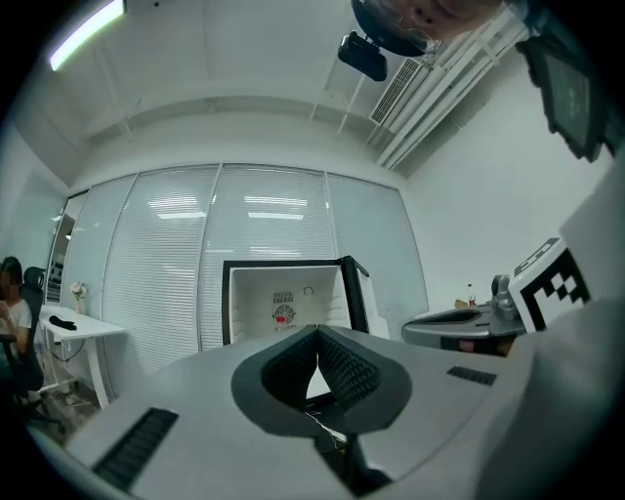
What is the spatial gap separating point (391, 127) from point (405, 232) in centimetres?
129.3

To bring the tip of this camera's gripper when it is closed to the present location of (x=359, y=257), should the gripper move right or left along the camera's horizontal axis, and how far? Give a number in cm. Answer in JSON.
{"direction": "right", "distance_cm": 39.4}

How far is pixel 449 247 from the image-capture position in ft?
4.32

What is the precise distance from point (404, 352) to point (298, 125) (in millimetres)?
2344

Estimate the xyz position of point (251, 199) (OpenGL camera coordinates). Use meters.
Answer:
(-0.548, 0.444, -1.167)

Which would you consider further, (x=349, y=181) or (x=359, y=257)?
(x=349, y=181)

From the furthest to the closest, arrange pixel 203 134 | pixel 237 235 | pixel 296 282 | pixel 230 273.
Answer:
pixel 203 134 → pixel 237 235 → pixel 296 282 → pixel 230 273

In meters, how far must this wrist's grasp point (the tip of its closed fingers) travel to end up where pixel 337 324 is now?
0.48

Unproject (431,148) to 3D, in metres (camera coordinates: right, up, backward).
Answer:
(1.526, 1.350, -1.393)

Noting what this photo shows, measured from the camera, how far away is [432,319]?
0.14 m

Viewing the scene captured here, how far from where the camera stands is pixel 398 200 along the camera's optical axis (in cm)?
168.4

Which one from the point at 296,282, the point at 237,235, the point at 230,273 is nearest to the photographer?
the point at 230,273

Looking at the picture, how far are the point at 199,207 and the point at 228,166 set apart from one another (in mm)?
510

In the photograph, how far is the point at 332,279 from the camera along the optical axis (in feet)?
1.83

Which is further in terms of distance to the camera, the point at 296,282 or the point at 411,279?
the point at 411,279

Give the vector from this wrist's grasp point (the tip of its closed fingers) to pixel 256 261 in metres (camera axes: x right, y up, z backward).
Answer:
(-0.191, 0.022, -0.328)

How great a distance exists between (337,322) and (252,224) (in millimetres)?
962

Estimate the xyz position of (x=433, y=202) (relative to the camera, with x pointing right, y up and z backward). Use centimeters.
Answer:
(147.7, 61.0, -150.1)

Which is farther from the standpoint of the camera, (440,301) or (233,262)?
(440,301)

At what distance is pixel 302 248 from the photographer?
1.17m

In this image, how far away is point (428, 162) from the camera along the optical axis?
1.48m

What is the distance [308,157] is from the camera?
4.807 feet

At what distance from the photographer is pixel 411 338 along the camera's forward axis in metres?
0.14

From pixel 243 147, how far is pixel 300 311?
1681 mm

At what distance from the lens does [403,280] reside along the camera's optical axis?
1355mm

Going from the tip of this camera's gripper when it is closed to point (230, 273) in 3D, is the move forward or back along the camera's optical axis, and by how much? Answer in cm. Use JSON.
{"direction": "forward", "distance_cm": 28.4}

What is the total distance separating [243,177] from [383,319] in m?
1.56
